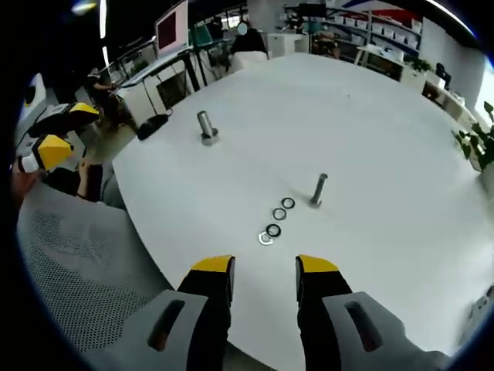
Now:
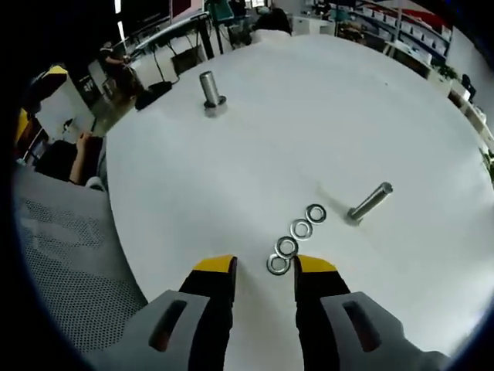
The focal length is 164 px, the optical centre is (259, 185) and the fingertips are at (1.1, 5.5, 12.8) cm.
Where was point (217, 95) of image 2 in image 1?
[211, 128]
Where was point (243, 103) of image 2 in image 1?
[231, 132]
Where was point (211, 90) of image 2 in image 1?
[207, 125]
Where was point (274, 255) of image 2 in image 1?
[263, 234]
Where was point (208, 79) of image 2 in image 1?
[204, 118]
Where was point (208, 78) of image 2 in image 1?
[203, 117]
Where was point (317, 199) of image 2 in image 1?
[289, 194]
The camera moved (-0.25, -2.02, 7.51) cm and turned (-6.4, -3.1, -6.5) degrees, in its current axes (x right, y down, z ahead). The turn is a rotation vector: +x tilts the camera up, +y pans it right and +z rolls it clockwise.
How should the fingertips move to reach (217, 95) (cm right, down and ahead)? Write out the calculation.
Match in image 1: (211, 128)
Lens distortion: too large to triangulate
Estimated depth: about 20.2 cm
Right of the camera: about -5.9 cm
Down from the camera: about -12.8 cm
From the fingertips = (right, down, depth) - fingertips = (-5.9, -12.8, 20.2) - (1.1, 5.5, 12.8) = (-7.0, -18.3, 7.4) cm
Between the fingers? no
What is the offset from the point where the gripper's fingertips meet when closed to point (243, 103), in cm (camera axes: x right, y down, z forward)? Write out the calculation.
Match in image 1: (231, 132)
Lens distortion: small
Corrected for the turn = (231, 132) rotated by (6.4, 3.1, 6.5) degrees = (246, 109)
Parallax in y = 109 - 103 = 6 px, too small to triangulate
Estimated depth: about 23.0 cm
Right of the camera: about -2.4 cm
Down from the camera: about -12.7 cm
From the fingertips = (right, down, depth) - fingertips = (-2.4, -12.7, 23.0) - (1.1, 5.5, 12.8) = (-3.5, -18.2, 10.2) cm
Between the fingers? no
